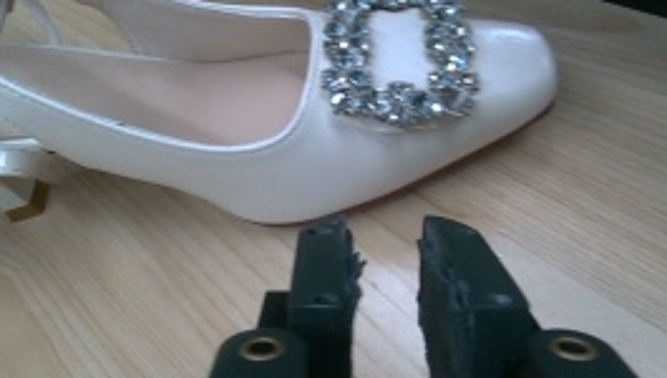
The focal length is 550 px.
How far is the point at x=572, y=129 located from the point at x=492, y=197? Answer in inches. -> 1.4
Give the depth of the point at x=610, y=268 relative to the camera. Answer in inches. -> 5.7
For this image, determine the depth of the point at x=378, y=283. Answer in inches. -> 6.4
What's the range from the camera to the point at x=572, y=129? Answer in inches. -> 6.9
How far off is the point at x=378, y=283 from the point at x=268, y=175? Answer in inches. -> 1.8
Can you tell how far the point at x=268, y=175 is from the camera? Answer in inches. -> 6.2
